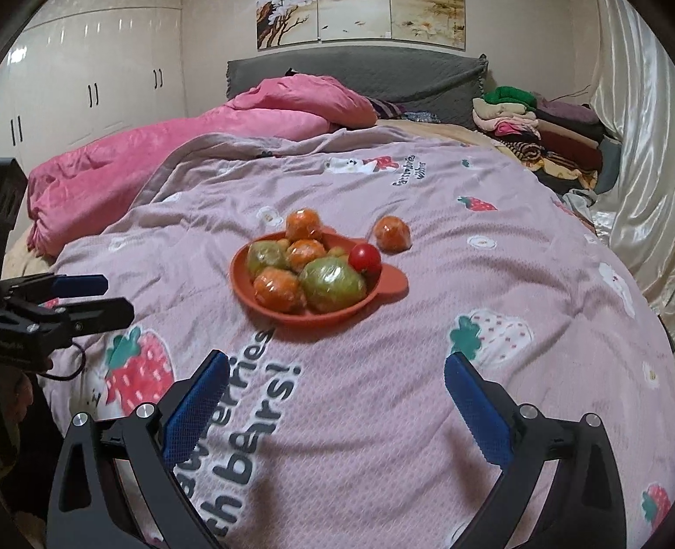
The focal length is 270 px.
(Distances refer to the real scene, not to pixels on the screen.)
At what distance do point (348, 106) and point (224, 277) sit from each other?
3.183 ft

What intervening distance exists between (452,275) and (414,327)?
0.252 ft

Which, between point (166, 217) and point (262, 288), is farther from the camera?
point (166, 217)

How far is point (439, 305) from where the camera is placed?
0.668ft

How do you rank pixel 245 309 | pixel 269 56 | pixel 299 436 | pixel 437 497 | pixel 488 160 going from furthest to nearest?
pixel 269 56, pixel 488 160, pixel 245 309, pixel 299 436, pixel 437 497

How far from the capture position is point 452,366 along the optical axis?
0.336 feet

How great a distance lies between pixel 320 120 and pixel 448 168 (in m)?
0.554

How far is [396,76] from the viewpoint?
5.103ft

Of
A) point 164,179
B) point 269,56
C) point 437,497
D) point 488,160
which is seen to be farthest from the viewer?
point 269,56

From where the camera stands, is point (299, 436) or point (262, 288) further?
point (262, 288)

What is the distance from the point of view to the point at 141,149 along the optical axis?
16.33 inches

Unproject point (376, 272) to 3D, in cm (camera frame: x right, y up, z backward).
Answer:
(3.4, 0.1, -22.9)

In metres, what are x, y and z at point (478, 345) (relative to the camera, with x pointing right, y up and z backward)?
(0.105, -0.052, -0.175)

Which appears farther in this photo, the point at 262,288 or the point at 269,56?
the point at 269,56

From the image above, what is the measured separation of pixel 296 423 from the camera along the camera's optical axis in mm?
144

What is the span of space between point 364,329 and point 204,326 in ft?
0.439

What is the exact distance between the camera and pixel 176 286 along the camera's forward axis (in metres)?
0.242

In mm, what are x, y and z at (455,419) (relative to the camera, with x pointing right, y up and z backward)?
(73, -88, -136)

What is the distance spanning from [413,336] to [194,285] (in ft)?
0.691

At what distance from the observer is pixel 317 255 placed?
0.248 metres

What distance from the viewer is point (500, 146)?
3.866 feet

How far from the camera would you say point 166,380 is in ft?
0.539

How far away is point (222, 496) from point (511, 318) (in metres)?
0.248
